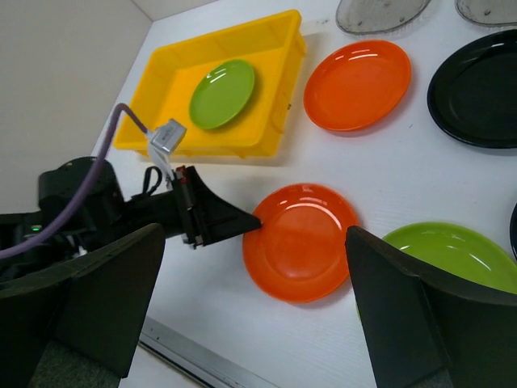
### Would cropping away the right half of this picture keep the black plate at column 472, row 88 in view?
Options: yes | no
no

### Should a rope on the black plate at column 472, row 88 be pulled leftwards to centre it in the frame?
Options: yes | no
yes

